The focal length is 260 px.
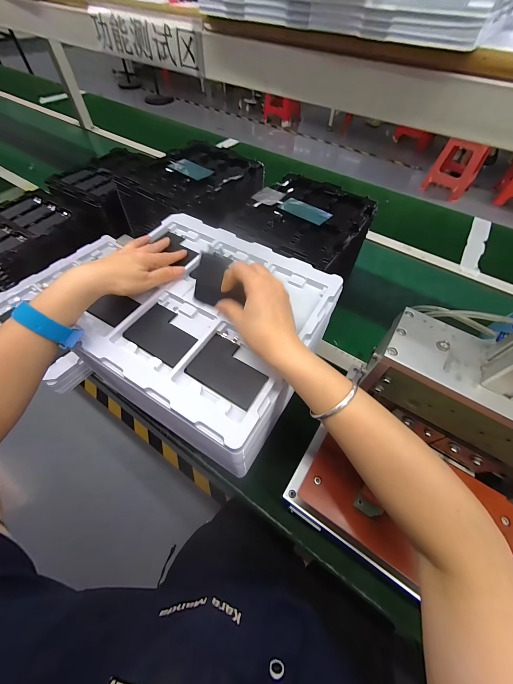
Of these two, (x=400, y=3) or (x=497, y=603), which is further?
(x=400, y=3)

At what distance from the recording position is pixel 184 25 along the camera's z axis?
12.21 inches

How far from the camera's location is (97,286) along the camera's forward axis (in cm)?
29.2

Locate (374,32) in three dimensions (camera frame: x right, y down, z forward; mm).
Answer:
(99, -260, 219)

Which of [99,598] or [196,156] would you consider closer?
[99,598]

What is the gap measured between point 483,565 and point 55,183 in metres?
1.038

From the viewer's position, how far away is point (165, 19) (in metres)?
0.320

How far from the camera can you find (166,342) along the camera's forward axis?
322 millimetres

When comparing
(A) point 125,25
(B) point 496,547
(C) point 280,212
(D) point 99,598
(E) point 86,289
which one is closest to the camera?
(B) point 496,547

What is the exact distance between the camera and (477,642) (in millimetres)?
172

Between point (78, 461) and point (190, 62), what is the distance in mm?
1341

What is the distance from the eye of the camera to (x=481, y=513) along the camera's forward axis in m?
0.214

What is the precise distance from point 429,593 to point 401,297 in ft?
1.847

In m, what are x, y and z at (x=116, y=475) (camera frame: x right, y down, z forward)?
(-0.630, 0.602, 1.176)

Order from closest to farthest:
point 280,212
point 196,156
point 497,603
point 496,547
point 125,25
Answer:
1. point 497,603
2. point 496,547
3. point 125,25
4. point 280,212
5. point 196,156

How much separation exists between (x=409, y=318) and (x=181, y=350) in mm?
265

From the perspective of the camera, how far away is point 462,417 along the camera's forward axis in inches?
10.60

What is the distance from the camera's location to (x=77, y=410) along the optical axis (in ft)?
3.562

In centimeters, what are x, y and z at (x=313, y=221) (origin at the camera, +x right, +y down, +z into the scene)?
(10.9, -23.1, 49.9)

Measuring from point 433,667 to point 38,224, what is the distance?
95.7cm

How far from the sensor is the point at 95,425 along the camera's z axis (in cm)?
112.9

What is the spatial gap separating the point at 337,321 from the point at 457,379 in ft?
1.243
